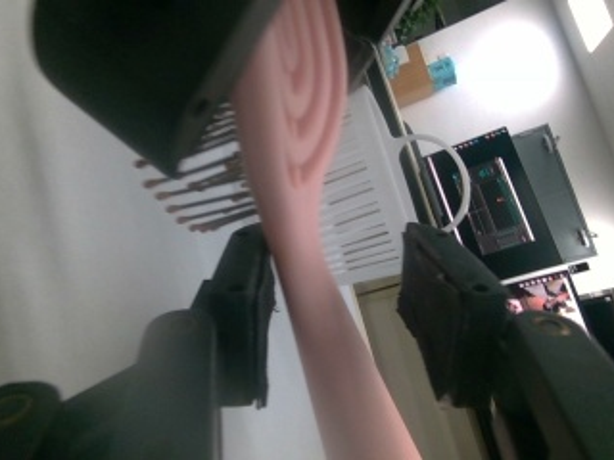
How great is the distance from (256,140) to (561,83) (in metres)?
4.446

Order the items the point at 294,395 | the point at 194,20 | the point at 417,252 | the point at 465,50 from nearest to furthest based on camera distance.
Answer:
the point at 194,20, the point at 417,252, the point at 294,395, the point at 465,50

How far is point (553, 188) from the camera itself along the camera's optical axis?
11.996ft

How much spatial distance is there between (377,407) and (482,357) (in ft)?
0.092

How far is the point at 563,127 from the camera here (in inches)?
144.56

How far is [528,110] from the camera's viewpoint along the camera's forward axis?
3757 millimetres

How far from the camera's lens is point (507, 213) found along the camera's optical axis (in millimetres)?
1719

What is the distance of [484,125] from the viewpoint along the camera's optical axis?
3858mm

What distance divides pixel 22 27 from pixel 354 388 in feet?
0.558

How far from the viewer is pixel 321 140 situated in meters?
0.099

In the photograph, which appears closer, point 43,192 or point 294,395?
point 43,192

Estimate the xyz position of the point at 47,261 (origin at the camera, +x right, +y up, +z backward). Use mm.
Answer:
(-83, -10, -131)

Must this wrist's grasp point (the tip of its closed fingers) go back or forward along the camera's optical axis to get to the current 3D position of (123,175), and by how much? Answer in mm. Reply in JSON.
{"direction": "forward", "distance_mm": 65}

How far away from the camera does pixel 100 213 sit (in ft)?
0.519

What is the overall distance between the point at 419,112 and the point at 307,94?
13.866ft

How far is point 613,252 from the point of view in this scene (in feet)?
11.582

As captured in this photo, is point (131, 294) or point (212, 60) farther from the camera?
point (131, 294)

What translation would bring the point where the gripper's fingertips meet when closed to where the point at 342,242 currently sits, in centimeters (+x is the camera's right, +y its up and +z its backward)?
(1.6, -0.2, -15.6)

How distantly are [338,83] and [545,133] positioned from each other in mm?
4244

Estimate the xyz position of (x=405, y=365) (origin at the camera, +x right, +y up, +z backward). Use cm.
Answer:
(35.3, -48.5, -149.8)

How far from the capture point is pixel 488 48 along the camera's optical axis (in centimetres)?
387.3

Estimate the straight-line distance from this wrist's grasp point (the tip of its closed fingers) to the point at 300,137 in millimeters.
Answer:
35

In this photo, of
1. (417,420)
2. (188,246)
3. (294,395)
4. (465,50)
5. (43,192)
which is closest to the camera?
(43,192)

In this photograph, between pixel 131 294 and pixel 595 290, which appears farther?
pixel 595 290

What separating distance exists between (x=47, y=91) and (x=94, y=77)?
0.132 m

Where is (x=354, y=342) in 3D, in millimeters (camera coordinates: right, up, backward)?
(11, -25, -95)

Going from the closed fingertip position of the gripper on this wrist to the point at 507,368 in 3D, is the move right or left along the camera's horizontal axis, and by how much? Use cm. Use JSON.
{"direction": "right", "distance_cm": 2.6}
